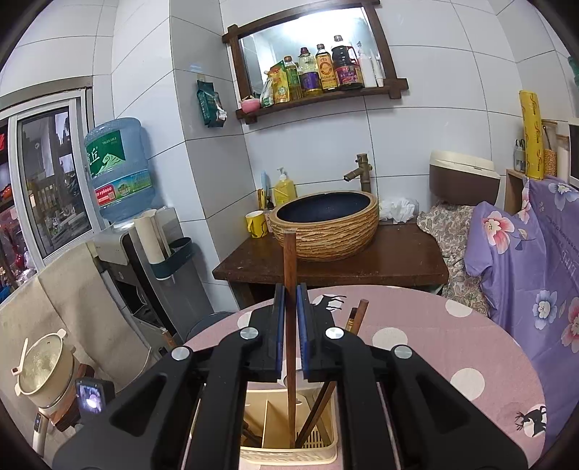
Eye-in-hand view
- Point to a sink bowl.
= column 323, row 223
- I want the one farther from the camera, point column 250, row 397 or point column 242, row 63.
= point column 242, row 63
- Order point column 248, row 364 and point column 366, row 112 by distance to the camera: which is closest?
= point column 248, row 364
